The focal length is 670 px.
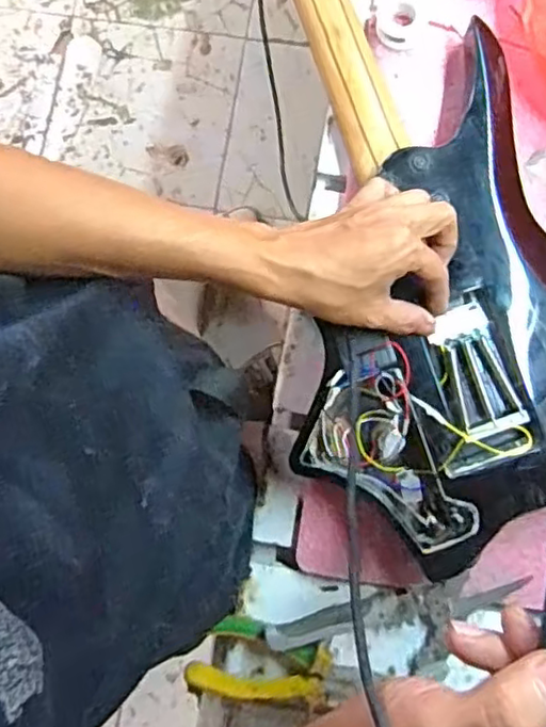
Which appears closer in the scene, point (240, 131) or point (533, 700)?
point (533, 700)

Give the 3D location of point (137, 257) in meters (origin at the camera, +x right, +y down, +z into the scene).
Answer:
(-0.082, -0.067, 0.409)

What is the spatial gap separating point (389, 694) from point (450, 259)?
0.930ft

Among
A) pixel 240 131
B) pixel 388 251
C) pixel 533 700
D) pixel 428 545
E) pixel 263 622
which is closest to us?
pixel 533 700

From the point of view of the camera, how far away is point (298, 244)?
43.2 centimetres

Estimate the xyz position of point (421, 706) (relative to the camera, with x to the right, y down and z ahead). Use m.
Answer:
(0.062, 0.136, 0.297)

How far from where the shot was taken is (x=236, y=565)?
1.720 ft

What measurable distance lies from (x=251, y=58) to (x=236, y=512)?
1.16 metres

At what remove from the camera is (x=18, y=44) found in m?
1.41

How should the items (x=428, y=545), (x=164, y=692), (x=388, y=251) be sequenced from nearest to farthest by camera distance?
(x=388, y=251)
(x=428, y=545)
(x=164, y=692)

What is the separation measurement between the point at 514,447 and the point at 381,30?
368 mm

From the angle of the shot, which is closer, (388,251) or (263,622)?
(388,251)

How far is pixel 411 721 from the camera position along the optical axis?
0.968 feet

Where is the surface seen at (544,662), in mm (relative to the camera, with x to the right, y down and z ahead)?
(108, 115, 283)

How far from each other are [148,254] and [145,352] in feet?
0.20

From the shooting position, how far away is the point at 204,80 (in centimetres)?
138.4

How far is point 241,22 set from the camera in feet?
4.53

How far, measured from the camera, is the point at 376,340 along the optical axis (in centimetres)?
49.3

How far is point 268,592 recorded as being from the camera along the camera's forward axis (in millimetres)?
567

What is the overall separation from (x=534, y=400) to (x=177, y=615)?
0.28m

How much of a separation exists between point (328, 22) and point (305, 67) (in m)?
0.90

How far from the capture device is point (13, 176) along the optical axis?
379 millimetres
